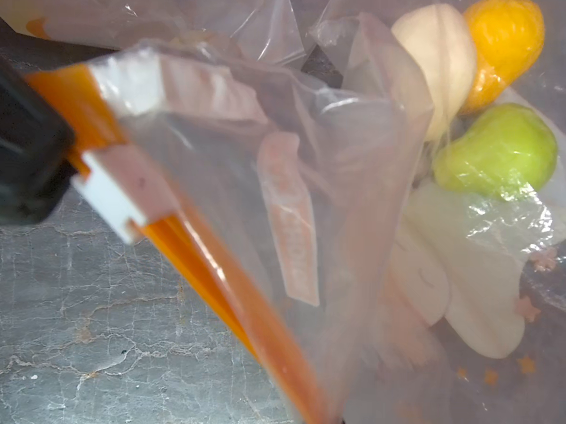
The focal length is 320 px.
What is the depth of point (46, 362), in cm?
22.8
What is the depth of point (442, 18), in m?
0.233
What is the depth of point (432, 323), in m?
0.265
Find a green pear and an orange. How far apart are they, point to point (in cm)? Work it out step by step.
Green pear: pixel (499, 161), depth ≈ 23.9 cm
Orange: pixel (503, 19), depth ≈ 24.1 cm
Offset across the image ≈ 10.1 cm
Depth offset = 24.1 - 23.9 = 0.2 cm
Total distance = √(offset across the image² + depth offset²) = √(10.1² + 0.2²) = 10.1 cm
